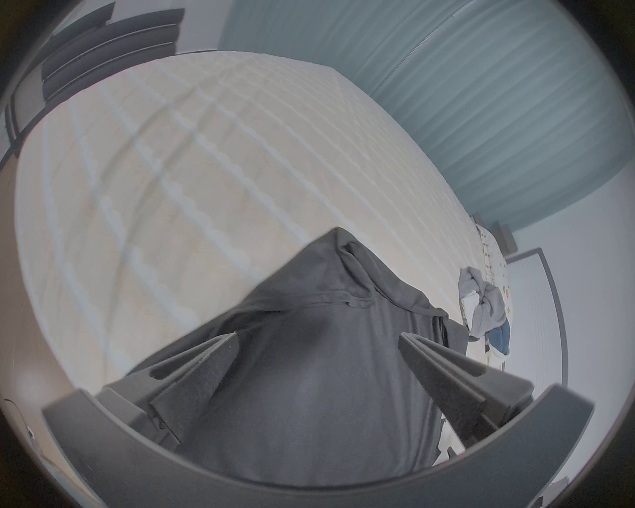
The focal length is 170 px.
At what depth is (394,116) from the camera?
967 millimetres

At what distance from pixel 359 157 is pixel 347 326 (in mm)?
360

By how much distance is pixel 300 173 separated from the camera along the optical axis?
9.84 inches

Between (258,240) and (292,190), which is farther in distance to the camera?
(292,190)

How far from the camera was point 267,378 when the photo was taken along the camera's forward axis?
0.14 meters

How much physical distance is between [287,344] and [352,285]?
10.4 centimetres

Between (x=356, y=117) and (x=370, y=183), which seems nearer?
(x=370, y=183)

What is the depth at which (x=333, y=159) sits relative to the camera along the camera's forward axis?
0.30 metres

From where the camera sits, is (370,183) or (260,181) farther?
(370,183)

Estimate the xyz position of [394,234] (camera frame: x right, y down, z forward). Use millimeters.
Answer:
(152, -39, 319)

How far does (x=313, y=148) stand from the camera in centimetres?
28.8

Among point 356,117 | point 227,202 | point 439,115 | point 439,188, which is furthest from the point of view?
point 439,115

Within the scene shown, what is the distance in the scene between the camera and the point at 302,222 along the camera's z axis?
0.727ft

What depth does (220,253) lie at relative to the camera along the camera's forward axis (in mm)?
159

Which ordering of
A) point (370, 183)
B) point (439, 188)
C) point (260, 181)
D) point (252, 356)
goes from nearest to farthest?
point (252, 356) → point (260, 181) → point (370, 183) → point (439, 188)

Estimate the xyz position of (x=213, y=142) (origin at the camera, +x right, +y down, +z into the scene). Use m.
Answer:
(-0.144, -0.156, 0.192)

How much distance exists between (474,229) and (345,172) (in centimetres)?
116.8

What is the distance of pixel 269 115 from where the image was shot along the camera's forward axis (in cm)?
26.5

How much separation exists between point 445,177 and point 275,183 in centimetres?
148.6

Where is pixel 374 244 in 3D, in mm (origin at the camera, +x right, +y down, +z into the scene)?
(97, -15, 277)

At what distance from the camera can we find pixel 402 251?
1.031ft

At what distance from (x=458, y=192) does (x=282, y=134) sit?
1538 mm

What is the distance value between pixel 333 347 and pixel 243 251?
0.14 m
